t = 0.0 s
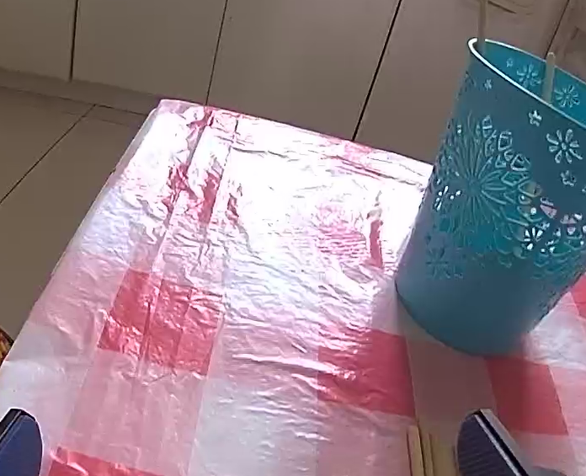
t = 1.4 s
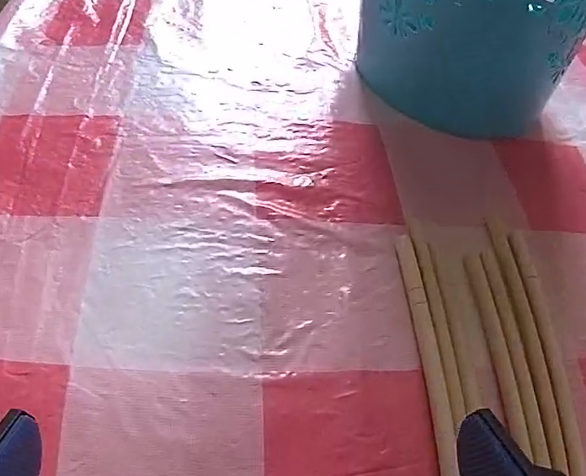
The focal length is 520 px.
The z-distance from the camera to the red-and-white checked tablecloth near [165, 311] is 15.2 cm.
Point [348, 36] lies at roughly 26.6 cm from the camera.
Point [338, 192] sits 19.2 cm from the camera.
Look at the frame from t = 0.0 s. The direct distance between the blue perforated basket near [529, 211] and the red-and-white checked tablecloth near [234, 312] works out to 16.1 cm.
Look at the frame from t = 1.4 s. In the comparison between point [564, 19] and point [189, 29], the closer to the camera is point [564, 19].
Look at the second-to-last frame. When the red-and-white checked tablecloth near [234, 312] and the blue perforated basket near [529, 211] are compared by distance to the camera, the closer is the blue perforated basket.
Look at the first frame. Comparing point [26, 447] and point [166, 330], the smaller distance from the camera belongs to point [26, 447].
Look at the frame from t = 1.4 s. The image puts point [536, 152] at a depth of 22.7 cm.
